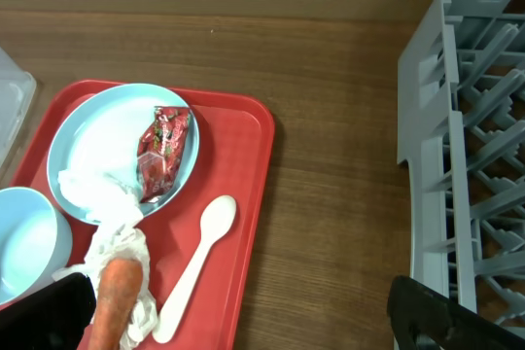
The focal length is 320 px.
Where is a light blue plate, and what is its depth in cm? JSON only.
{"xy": [93, 147], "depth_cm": 39.2}
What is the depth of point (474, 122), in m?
0.328
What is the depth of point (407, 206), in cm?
32.5
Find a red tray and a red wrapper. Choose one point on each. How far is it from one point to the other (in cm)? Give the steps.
Red tray: pixel (234, 118), depth ≈ 38.6 cm
Red wrapper: pixel (162, 139), depth ≈ 36.4 cm
Difference across the image ≈ 8.7 cm
Depth difference = 38.6 - 36.4 = 2.2 cm
Straight-line distance = √(difference across the image² + depth difference²) = √(8.7² + 2.2²) = 9.0 cm
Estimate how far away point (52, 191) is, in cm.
35.6
